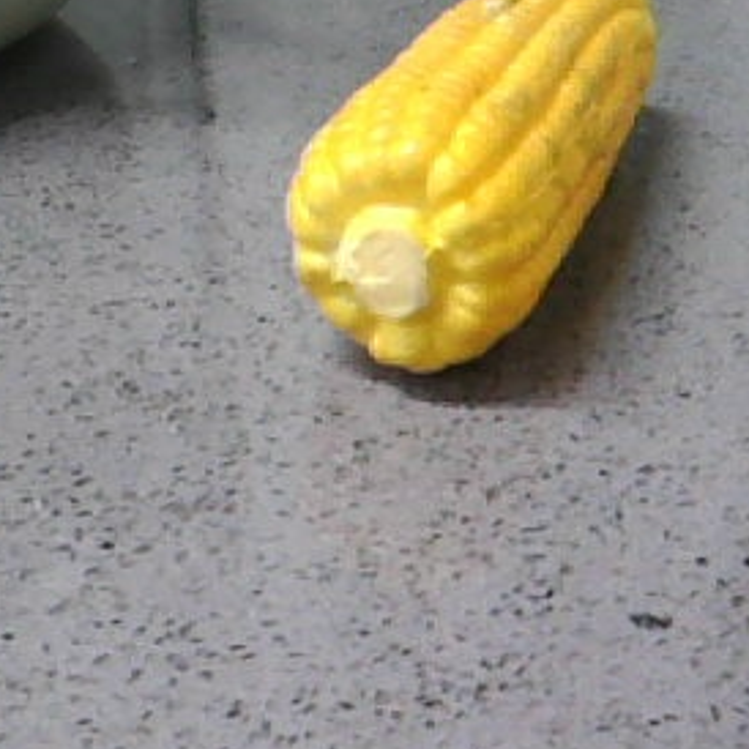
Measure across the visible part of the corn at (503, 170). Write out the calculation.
Physical size ≈ 4.8 cm
Edges: (394, 61), (573, 241)
Size in the image = √((573 − 394)² + (241 − 61)²) = 254 px
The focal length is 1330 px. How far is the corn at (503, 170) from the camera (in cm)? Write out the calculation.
Distance = focal length × physical size / size in the image = 1330 × 4.8 / 254 = 25.1 cm
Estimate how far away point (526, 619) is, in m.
0.199
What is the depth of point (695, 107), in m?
0.372
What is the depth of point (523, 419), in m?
0.243
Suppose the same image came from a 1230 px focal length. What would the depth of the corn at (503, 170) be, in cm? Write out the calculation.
Distance = focal length × physical size / size in the image = 1230 × 4.8 / 254 = 23.2 cm
